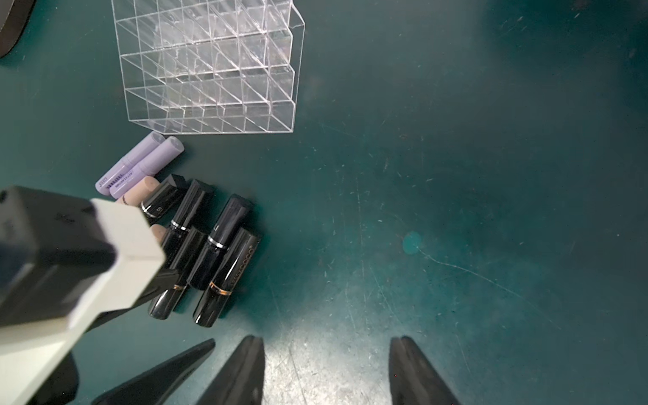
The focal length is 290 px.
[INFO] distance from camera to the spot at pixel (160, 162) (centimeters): 26.8
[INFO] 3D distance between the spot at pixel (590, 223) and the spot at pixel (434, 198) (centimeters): 8.9
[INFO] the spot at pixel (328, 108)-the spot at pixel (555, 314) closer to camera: spot at pixel (555, 314)
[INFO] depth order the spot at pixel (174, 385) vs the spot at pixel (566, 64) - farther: spot at pixel (566, 64)
